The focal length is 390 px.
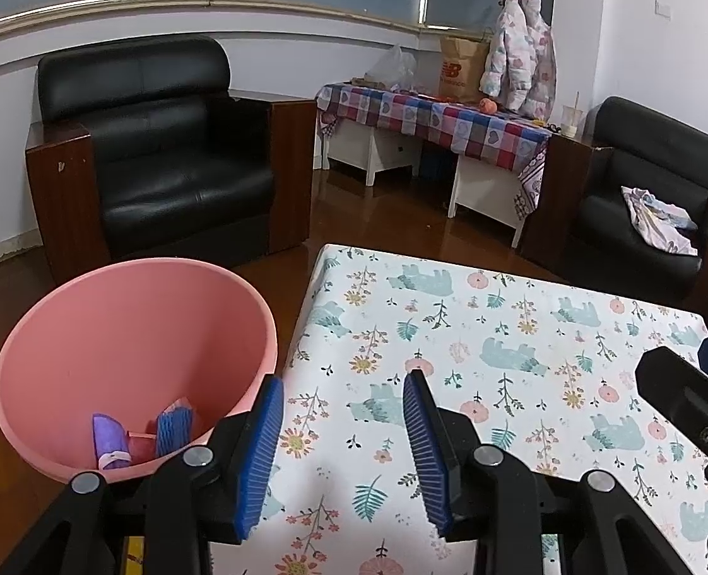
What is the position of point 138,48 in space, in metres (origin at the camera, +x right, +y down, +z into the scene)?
(-0.823, -0.922, 1.115)

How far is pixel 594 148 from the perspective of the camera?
114.8 centimetres

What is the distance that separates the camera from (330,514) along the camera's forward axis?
0.193m

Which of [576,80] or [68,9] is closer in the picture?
[68,9]

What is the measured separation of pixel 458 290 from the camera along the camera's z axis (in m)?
0.390

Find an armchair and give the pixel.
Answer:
(165,152)

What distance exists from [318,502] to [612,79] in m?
2.192

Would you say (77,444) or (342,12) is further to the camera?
(342,12)

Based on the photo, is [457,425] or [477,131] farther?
[477,131]

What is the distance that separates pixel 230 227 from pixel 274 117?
0.367 metres

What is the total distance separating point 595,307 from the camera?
38.3 cm

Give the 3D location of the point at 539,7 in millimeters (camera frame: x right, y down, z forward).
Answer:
(906, -1335, 1346)

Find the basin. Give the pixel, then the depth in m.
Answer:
(134,366), 0.340 m

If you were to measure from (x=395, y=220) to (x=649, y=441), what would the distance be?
5.047 ft

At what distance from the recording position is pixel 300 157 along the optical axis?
1203 mm

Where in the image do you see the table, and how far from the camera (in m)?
(500, 322), 0.357 m

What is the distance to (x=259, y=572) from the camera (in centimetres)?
15.4

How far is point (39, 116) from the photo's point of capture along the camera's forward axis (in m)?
1.030

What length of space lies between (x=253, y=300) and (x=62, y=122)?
3.925 ft

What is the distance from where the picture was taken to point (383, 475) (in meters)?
0.219
